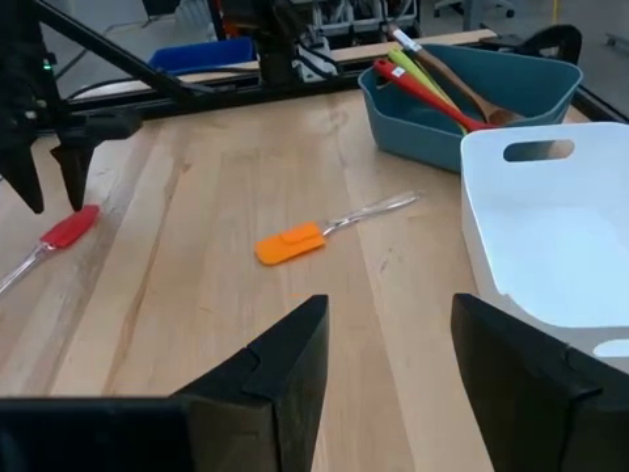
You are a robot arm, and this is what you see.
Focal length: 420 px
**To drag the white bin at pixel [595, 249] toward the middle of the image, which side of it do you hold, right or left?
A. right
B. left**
B.

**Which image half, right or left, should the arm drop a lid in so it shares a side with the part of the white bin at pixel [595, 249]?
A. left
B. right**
B.

